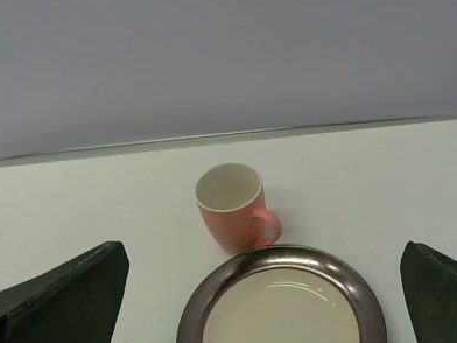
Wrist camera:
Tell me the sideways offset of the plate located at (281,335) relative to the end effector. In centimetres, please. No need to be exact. 2 centimetres to the right.
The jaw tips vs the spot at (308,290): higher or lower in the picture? Higher.
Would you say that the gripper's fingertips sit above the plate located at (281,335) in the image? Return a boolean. True.
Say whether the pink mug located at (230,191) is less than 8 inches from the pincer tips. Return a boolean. False
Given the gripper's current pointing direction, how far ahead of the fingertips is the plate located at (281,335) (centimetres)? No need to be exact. Approx. 13 centimetres.
